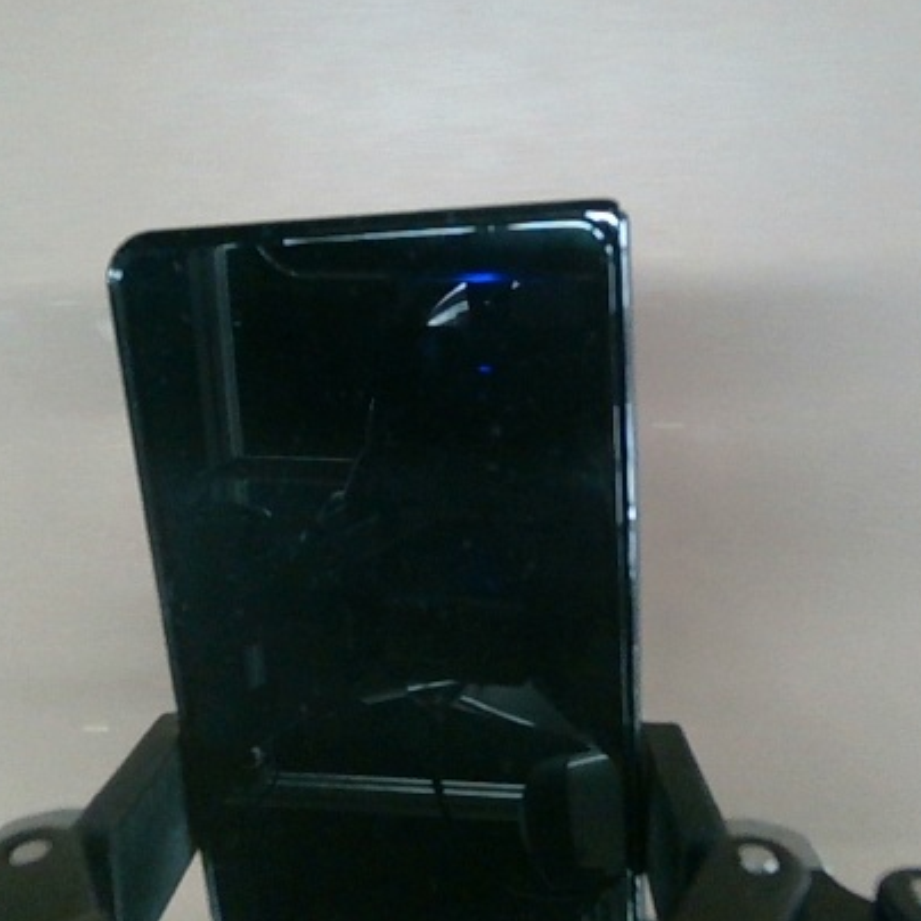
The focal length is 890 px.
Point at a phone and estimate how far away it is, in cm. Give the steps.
Pixel: (381, 406)
Endpoints: (163, 606), (635, 584)
Apparent size = √((635 - 163)² + (606 - 584)²) = 473 px
Actual size ≈ 6.7 cm
Distance = focal length × actual size / apparent size = 890 × 6.7 / 473 = 12.6 cm
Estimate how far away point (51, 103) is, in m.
0.203
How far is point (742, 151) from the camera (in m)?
0.202
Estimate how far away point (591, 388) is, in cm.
11.4
